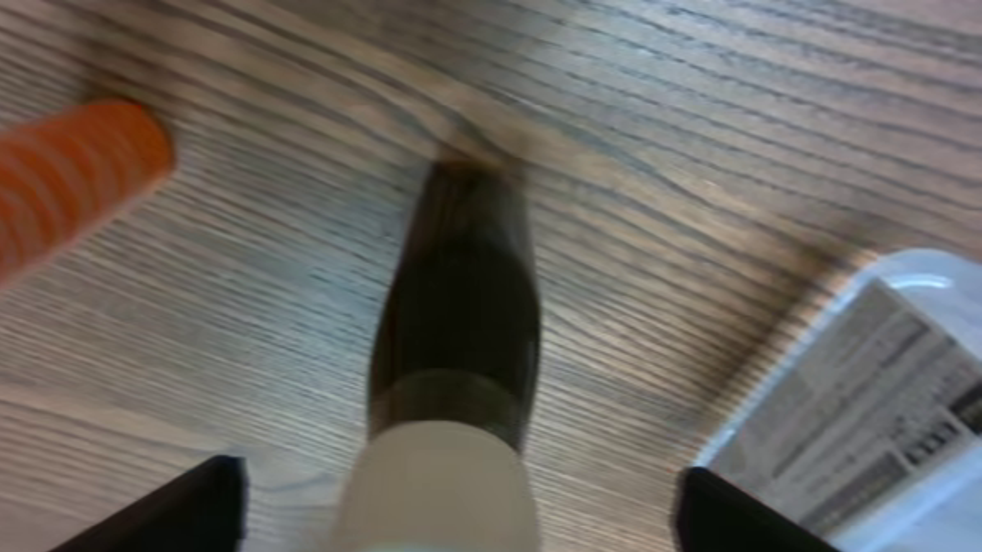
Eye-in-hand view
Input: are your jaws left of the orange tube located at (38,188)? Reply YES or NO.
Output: NO.
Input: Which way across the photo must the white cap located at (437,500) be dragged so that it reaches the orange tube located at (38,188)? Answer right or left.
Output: Left.
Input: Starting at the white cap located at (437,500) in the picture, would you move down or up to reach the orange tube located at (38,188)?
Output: Up.
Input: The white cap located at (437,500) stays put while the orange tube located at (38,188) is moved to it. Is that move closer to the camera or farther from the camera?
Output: Closer.
